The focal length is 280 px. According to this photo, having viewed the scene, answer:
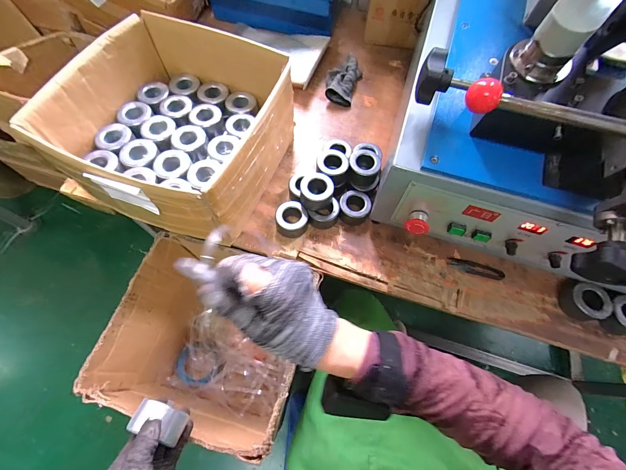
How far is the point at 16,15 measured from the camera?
83.3 cm

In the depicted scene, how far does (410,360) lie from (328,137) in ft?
1.745

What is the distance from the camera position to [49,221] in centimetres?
122.0

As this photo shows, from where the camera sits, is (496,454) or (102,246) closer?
(496,454)

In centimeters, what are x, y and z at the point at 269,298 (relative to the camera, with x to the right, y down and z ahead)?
(-3.4, 5.0, 22.5)

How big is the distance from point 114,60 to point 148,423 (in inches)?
23.09

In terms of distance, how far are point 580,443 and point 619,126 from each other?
0.883 ft

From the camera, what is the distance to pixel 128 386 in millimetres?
555

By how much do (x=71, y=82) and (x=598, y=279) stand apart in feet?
2.551

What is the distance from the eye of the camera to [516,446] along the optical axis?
232mm

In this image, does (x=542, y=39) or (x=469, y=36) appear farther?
(x=469, y=36)

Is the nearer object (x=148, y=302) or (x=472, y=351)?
(x=148, y=302)

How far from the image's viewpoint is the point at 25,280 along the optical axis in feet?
3.746

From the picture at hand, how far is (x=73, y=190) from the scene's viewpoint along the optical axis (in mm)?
575

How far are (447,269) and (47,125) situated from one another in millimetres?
706

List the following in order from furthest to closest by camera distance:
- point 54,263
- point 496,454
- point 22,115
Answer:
point 54,263 → point 22,115 → point 496,454

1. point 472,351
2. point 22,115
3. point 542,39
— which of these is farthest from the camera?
point 472,351

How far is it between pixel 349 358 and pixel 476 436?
127 mm

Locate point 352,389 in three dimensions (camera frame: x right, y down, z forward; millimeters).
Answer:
(39, 153, 281)

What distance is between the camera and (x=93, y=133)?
522mm

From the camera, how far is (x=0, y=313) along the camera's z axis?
3.603 feet

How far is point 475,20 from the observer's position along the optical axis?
1.520 ft

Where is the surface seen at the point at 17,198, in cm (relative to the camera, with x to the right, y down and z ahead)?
(-128.8, -16.0, 124.2)
